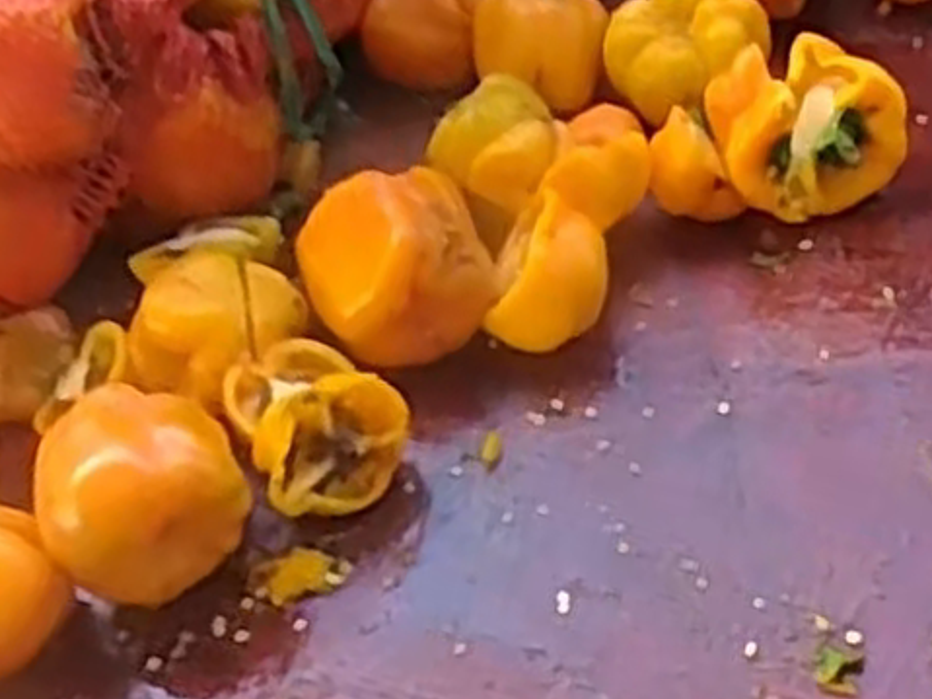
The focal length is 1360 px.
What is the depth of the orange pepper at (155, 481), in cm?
49.5
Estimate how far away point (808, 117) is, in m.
0.581
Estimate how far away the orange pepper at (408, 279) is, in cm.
56.9
